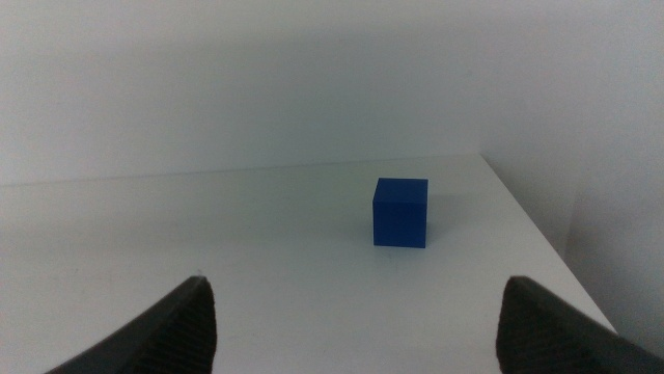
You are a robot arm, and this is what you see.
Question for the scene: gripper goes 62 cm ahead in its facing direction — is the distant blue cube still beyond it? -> Nope
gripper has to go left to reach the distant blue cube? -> Nope
